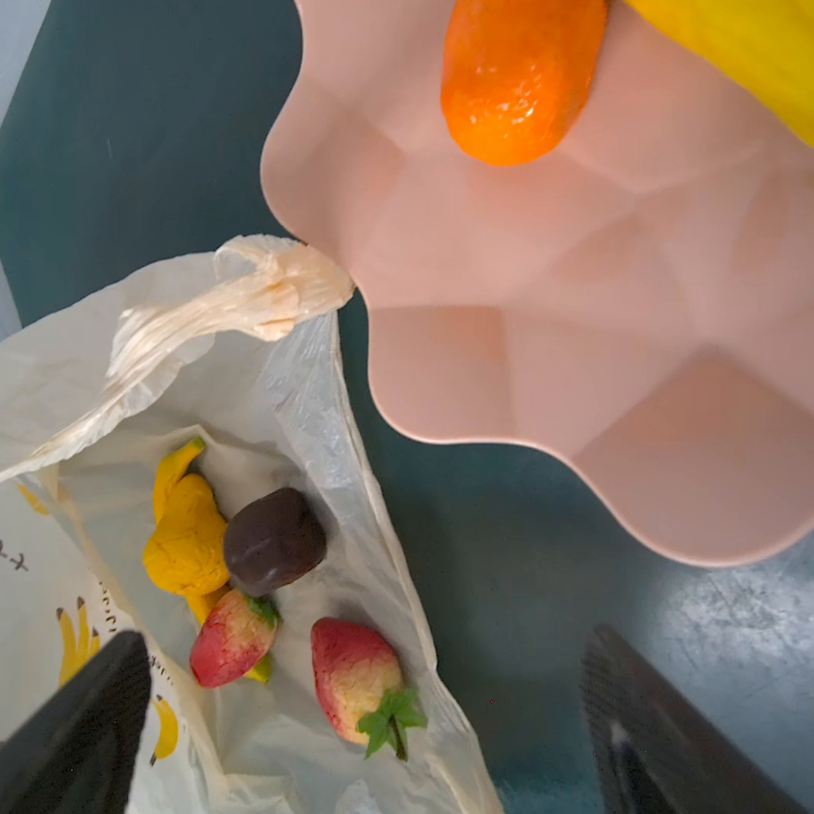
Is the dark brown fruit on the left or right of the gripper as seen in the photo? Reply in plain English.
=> Relative to my fingers, the dark brown fruit is on my left.
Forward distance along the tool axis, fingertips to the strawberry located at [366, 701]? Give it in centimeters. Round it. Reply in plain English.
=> The fingertips would come level with the strawberry located at [366, 701] after a forward move of 11 centimetres.
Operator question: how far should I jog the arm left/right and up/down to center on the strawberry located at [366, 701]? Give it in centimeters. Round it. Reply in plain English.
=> Pointing the fingers straight at the strawberry located at [366, 701] calls for a shift of 1 centimetre right and 20 centimetres down.
